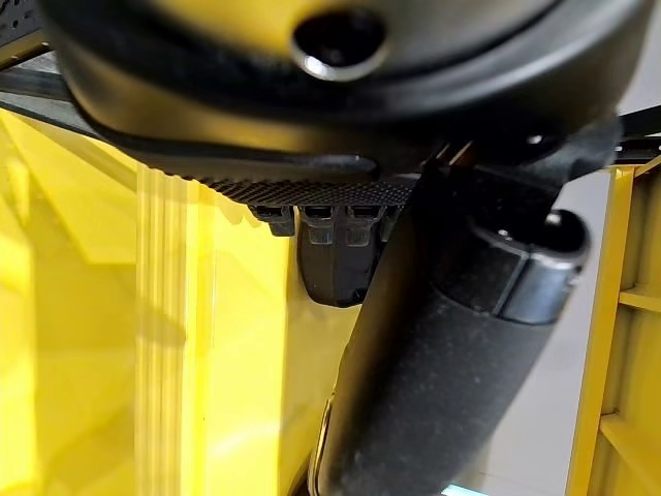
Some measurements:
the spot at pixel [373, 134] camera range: 50mm
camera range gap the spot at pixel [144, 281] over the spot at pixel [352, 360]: 140mm
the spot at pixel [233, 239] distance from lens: 234mm
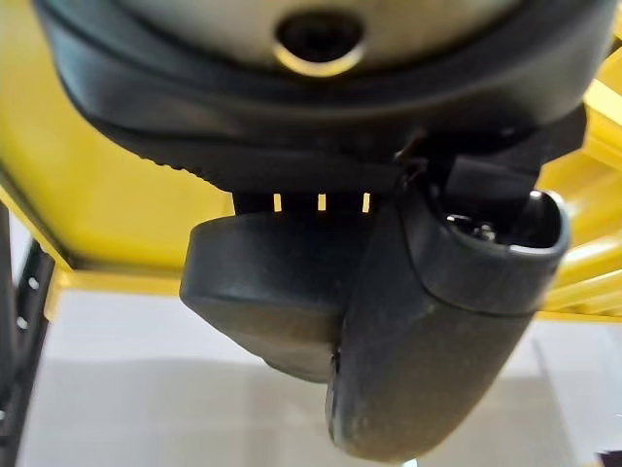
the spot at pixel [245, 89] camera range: 51mm
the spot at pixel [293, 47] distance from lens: 49mm
